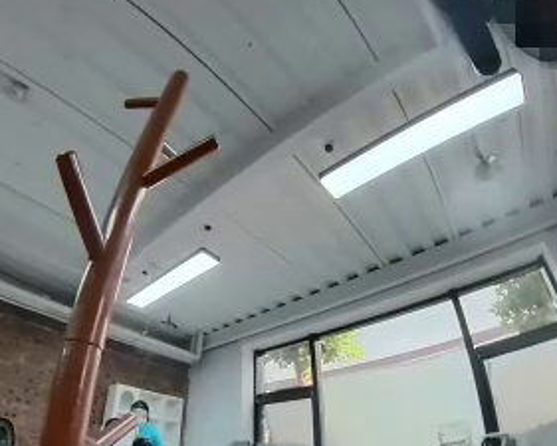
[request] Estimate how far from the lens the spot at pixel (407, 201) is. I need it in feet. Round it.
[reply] The spot at pixel (407, 201) sits about 8ft away.
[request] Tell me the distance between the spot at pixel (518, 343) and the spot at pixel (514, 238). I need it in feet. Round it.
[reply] Straight line: 3ft.
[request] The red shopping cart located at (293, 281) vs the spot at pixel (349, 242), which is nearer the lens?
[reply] I can't spot any red shopping cart.
